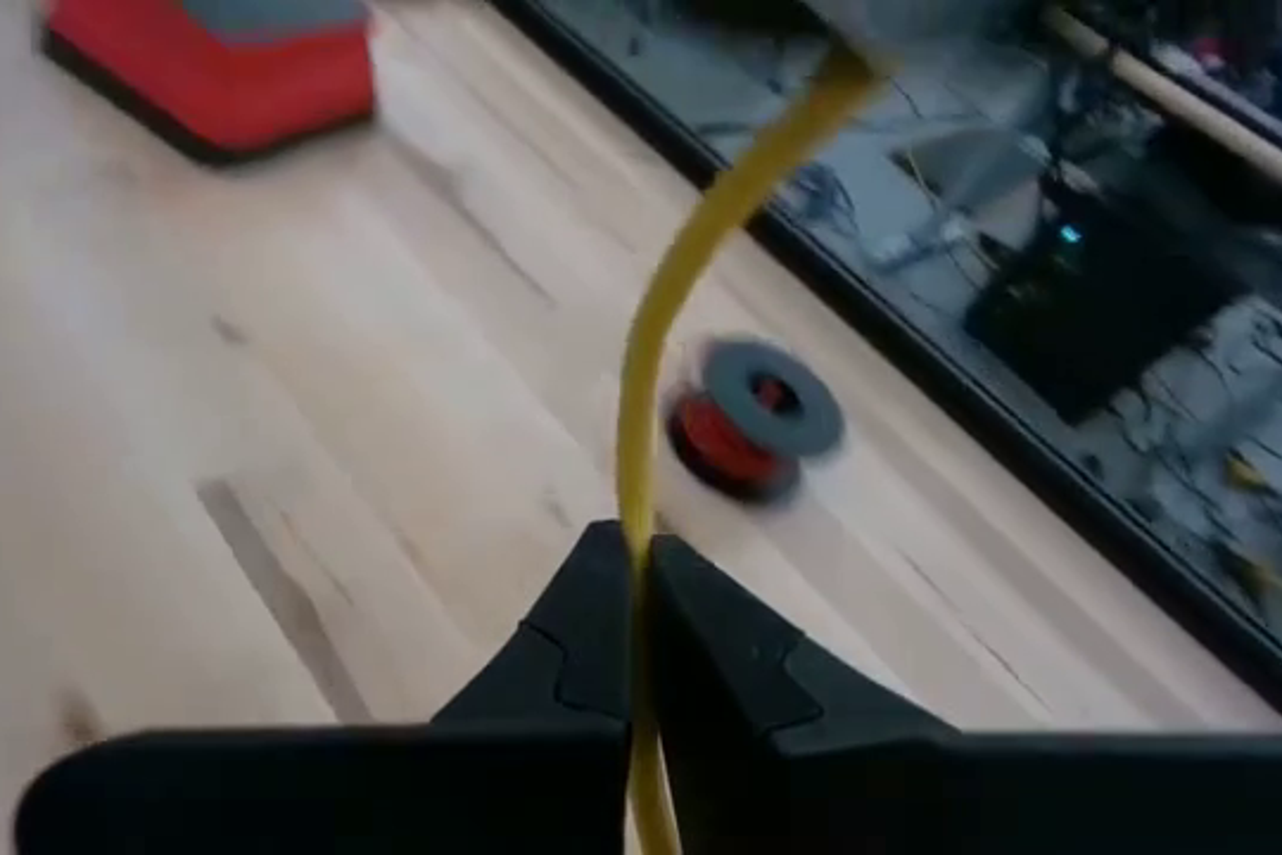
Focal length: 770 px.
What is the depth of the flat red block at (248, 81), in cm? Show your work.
Physical size ≈ 11.9 cm
Opposite edges: (93, 81), (371, 81)
Size in pixels = 371 - 93 = 278 px
Depth = focal length · physical size / size in pixels = 770 · 11.9 / 278 = 33.0 cm
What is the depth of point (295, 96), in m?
0.34
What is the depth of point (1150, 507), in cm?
201.0
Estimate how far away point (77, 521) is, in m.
0.21
